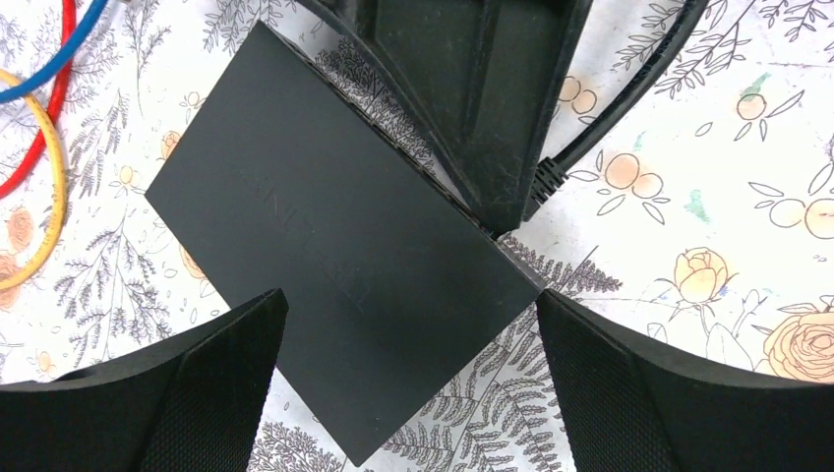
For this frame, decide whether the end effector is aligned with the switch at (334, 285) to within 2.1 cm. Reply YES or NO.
NO.
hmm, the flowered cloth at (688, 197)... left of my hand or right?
Right.
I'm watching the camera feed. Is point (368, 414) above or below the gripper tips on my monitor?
Below.
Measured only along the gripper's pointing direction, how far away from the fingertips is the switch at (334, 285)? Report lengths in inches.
0.4 in.
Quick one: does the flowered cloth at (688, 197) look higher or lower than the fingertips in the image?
Higher.
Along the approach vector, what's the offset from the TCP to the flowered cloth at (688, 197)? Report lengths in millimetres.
23 mm.
